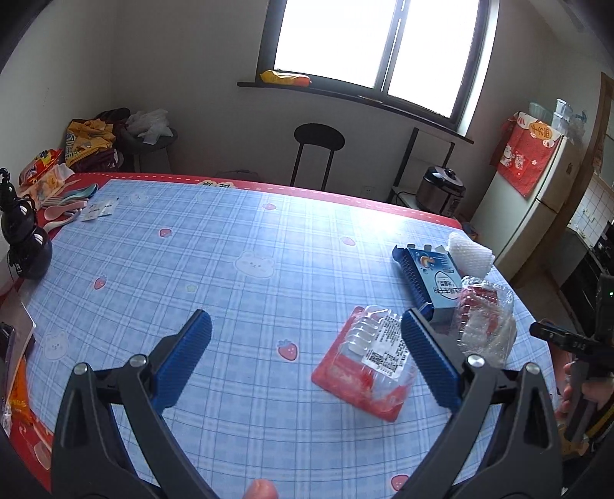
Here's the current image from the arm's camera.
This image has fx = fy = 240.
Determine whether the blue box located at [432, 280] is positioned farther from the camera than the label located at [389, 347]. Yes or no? yes
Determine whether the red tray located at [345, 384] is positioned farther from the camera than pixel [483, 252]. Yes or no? no
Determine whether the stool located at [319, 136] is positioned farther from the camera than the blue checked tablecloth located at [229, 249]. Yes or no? yes
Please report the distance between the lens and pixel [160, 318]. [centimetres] 26.9 centimetres
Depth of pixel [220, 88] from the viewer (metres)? 0.942 metres
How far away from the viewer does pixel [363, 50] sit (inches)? 38.9 inches
